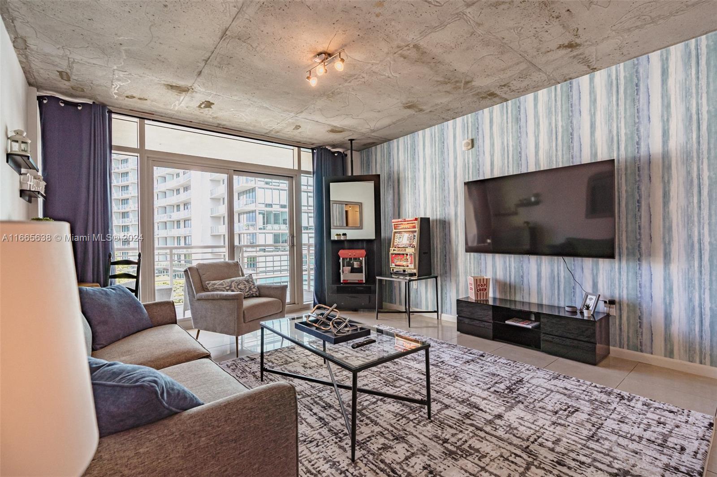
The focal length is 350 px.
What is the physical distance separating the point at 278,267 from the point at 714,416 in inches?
182

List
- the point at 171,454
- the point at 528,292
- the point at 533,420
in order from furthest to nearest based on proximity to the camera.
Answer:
the point at 528,292
the point at 533,420
the point at 171,454

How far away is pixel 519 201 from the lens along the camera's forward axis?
3.58 meters

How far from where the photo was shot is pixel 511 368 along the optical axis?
281 cm

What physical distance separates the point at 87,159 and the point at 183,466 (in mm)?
3715

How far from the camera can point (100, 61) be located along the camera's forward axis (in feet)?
9.29

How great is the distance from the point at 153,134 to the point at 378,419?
4.06m

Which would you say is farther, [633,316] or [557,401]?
[633,316]

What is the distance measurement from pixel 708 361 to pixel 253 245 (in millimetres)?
4848

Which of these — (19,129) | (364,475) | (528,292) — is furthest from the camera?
(528,292)

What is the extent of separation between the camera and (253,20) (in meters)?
2.37

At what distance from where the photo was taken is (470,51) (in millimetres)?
2803

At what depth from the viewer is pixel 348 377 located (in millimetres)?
2680

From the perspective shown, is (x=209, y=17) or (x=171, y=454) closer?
(x=171, y=454)

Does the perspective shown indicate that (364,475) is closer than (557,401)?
Yes

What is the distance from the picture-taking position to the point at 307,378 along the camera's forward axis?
2.40m

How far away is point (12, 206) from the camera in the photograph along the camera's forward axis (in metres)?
2.64

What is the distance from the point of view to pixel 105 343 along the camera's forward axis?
7.20ft

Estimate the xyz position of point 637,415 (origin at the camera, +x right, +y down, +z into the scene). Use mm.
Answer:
(1669, 1063, 2072)

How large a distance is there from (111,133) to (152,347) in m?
2.85

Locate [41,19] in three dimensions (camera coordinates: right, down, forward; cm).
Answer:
(-210, -146, 230)

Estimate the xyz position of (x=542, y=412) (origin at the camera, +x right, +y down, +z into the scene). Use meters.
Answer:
(1.13, 1.07, 2.12)

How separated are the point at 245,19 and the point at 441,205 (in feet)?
10.1
